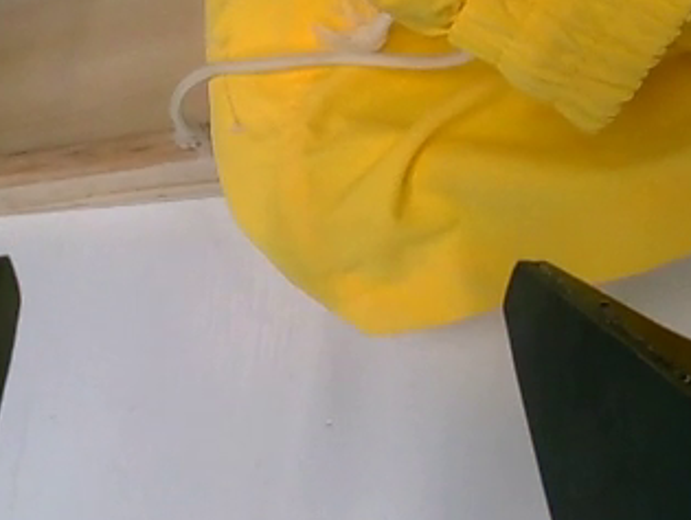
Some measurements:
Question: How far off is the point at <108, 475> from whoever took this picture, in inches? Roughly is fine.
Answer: Approximately 17in

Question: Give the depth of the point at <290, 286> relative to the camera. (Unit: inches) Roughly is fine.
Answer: Approximately 16in

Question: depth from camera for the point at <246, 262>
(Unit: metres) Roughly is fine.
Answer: Approximately 0.42m

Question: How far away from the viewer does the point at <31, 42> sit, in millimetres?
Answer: Approximately 568mm

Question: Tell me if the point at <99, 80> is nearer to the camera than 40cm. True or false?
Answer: False

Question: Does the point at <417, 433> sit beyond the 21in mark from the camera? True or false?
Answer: False

